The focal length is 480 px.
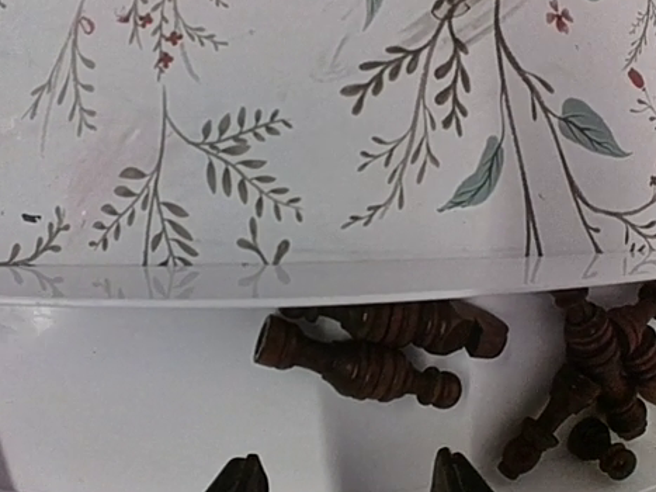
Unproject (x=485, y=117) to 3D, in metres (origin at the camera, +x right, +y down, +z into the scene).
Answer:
(0.046, -0.037, 0.132)

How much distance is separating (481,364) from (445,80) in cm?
8.6

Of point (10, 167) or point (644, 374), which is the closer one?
point (10, 167)

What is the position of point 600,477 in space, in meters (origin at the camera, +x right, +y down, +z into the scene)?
(0.096, 0.083, 0.138)

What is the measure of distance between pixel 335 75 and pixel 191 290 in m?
0.07

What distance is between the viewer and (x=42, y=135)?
4.50 inches

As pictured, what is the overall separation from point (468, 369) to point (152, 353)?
0.09m

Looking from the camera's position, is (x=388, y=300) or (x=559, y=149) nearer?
(x=388, y=300)

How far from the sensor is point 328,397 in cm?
13.5

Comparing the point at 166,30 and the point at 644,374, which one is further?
the point at 644,374

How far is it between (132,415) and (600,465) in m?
0.15

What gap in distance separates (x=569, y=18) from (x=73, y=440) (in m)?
0.21

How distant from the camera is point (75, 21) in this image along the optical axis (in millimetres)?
111

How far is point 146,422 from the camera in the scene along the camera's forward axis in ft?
0.42

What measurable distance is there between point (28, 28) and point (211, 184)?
0.07 meters

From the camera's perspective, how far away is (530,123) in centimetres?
13.4

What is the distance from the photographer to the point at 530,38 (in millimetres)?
130

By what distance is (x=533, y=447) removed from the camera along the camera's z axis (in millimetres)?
137

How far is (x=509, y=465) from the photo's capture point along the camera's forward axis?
0.457 ft

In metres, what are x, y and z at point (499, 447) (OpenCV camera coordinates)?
(0.058, 0.069, 0.147)

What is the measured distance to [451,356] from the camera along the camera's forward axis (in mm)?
139
